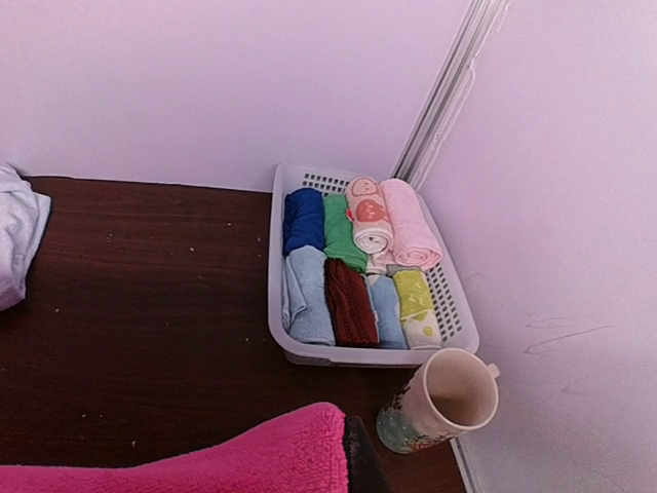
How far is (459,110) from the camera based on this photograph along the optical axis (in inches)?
21.28

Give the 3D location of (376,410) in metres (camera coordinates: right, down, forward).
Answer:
(0.055, 0.213, 0.411)

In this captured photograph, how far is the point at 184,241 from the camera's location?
508mm

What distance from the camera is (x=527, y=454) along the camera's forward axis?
0.338m

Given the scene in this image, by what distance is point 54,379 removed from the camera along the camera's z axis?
0.969ft

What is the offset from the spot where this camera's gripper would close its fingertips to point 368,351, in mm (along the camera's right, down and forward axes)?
(35, 58, 261)

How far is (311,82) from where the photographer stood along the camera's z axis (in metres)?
0.519

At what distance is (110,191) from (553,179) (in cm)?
68.7

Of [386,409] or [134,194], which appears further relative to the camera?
[134,194]

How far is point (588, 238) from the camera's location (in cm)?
31.4

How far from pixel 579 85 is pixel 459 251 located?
31.1cm

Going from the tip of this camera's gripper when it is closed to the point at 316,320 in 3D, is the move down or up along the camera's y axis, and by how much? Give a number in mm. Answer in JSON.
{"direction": "down", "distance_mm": 31}

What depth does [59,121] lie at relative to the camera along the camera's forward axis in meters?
0.441

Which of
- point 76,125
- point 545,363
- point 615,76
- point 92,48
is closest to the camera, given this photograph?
point 615,76

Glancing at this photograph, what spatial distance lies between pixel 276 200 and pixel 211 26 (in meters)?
0.281

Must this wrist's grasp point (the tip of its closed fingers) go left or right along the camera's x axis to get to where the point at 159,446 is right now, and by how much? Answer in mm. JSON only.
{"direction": "left", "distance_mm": 188}

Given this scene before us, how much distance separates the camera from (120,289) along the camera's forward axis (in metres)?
0.414

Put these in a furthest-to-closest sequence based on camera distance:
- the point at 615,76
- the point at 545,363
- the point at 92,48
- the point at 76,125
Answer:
the point at 76,125 → the point at 92,48 → the point at 545,363 → the point at 615,76

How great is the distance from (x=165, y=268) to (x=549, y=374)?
53.0 cm

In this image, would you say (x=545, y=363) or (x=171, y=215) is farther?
(x=171, y=215)

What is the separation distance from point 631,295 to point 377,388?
0.330m

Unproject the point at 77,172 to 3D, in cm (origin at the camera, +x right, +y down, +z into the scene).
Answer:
(-47.3, -13.4, 51.4)

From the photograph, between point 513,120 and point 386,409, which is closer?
point 386,409

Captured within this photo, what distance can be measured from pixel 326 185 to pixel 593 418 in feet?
1.709

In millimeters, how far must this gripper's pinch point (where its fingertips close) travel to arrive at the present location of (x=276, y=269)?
310

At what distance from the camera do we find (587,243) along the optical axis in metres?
0.315

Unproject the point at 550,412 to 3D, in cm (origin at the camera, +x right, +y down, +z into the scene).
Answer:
(26.0, 20.1, 32.8)
